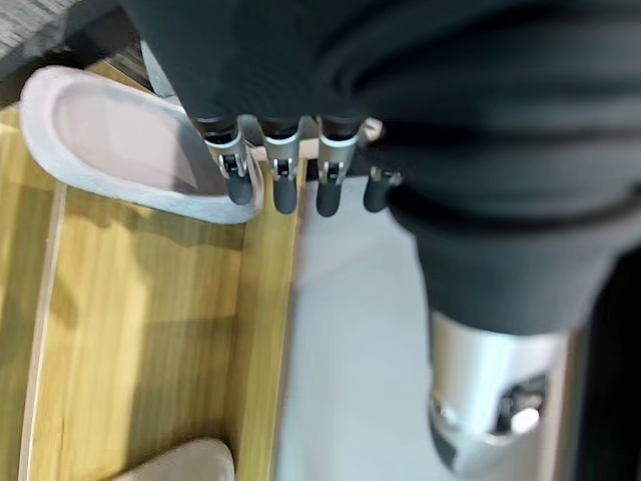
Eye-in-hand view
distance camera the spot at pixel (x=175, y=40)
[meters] 0.063
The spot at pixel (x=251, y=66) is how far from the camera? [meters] 0.067
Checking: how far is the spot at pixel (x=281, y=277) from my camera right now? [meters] 0.371
